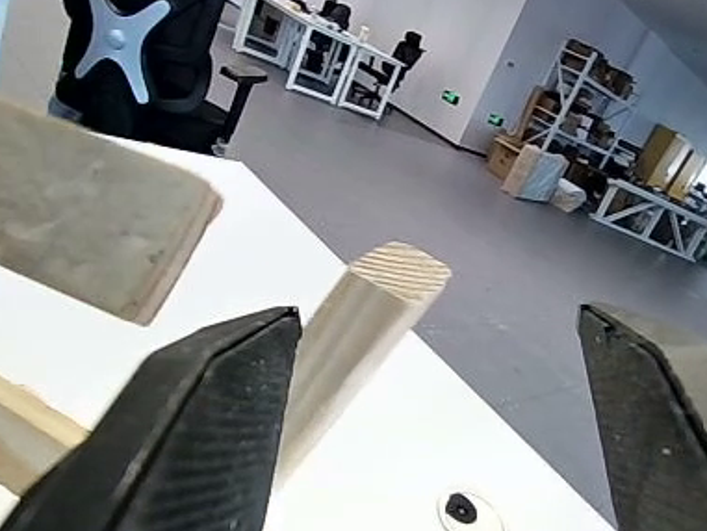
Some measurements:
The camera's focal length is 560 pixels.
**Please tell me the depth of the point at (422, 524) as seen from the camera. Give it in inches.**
15.5 inches

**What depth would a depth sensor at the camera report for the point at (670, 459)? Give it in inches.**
2.4 inches

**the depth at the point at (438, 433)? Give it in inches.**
19.4 inches

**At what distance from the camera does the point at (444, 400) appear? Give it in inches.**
21.5 inches

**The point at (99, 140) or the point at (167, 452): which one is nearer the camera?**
The point at (167, 452)

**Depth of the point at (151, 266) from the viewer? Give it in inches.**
4.6 inches

